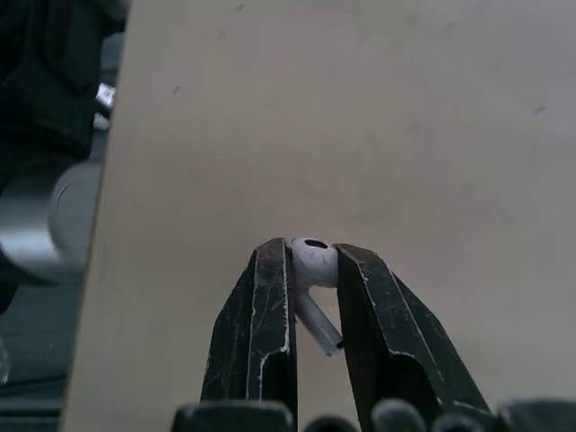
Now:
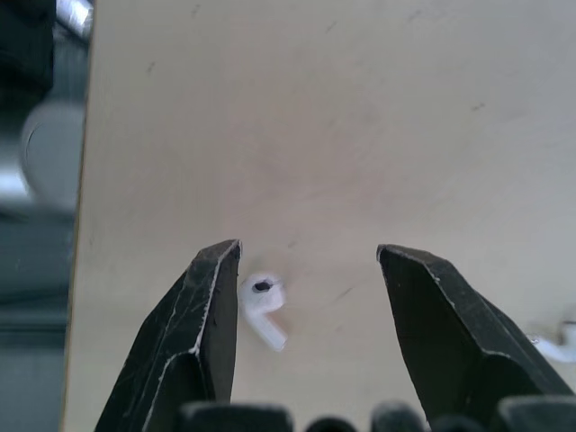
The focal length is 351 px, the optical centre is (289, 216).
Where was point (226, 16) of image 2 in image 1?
[253, 38]
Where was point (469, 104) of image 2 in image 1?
[528, 107]
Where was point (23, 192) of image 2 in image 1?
[50, 251]
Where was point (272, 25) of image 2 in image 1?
[301, 43]
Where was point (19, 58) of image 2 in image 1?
[60, 124]
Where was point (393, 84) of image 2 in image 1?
[437, 90]
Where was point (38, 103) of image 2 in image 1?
[73, 165]
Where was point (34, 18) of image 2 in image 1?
[78, 89]
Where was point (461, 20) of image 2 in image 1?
[502, 25]
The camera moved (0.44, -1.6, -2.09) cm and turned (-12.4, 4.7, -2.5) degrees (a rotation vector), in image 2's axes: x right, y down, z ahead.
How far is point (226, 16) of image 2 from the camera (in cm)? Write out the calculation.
In image 1: (253, 38)
Lens distortion: small
Corrected for the turn = (253, 38) rotated by (12.4, -4.7, 2.5) degrees = (227, -77)
Parallax in y = -77 - 16 = -93 px
Pixels from centre = -77 - 216 = -293 px
Depth = (focal length * move down - pixels from centre * move ahead) / parallax = (351 * (-1.6) - (-293) * (-2.09)) / (-93) = (-561.6 - 612.37) / (-93) = -1173.97 / (-93) = 12.6 cm
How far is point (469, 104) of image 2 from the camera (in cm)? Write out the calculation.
In image 1: (528, 107)
Lens distortion: small
Corrected for the turn = (528, 107) rotated by (12.4, -4.7, 2.5) degrees = (513, 36)
Parallax in y = 36 - 104 = -68 px
Pixels from centre = 36 - 216 = -180 px
Depth = (focal length * move down - pixels from centre * move ahead) / parallax = (351 * (-1.6) - (-180) * (-2.09)) / (-68) = (-561.6 - 376.2) / (-68) = -937.8 / (-68) = 13.8 cm
